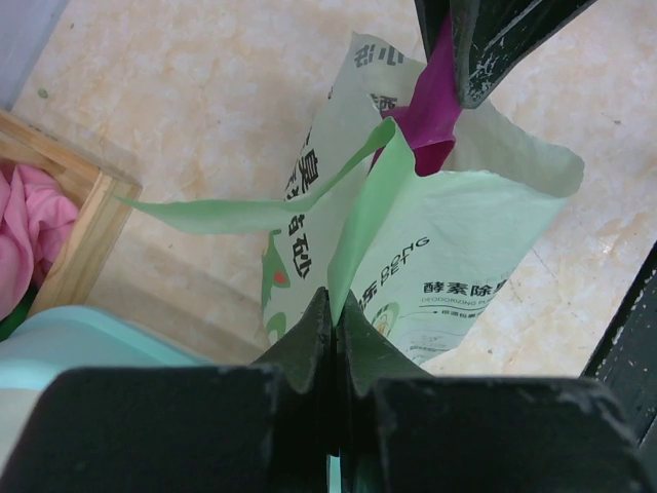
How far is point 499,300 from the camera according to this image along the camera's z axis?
40.2 centimetres

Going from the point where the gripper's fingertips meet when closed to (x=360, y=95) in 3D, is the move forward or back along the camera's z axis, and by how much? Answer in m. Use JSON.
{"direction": "forward", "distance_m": 0.054}

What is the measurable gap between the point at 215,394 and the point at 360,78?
0.220 meters

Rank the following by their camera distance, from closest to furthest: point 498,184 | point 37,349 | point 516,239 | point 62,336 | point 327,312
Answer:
point 327,312 → point 498,184 → point 516,239 → point 37,349 → point 62,336

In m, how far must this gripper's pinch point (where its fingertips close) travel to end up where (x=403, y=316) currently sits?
0.096

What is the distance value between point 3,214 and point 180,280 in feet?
0.631

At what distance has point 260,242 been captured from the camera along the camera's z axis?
435 millimetres

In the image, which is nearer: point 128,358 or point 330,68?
point 128,358

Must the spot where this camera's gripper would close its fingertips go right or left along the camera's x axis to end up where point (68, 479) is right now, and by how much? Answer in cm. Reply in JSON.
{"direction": "left", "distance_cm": 2.0}

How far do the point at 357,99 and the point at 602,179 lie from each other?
12.56 inches

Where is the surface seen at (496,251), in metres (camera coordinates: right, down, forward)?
(0.081, 0.002, 0.200)

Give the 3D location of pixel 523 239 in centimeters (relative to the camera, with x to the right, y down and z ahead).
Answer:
(9.3, -0.4, 19.6)

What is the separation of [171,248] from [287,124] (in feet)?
0.617

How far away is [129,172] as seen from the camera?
45.8 centimetres

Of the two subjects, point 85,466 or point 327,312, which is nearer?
point 85,466

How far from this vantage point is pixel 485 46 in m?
0.162

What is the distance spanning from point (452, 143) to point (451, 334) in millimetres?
119

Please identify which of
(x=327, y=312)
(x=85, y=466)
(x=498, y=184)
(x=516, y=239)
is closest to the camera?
(x=85, y=466)

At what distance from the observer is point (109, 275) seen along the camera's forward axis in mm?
454

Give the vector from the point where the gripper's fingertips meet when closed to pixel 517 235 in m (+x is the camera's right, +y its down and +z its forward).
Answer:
(0.089, -0.025, 0.045)

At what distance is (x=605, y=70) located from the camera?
401 millimetres

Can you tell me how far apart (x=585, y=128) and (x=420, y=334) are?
30.2cm

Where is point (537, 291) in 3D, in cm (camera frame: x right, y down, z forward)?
(20.4, 4.4, 39.9)

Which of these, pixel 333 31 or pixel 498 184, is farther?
pixel 333 31

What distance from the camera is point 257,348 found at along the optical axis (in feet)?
1.409

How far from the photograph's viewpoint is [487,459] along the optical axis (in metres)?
0.030

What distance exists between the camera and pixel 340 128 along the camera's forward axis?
0.216 m
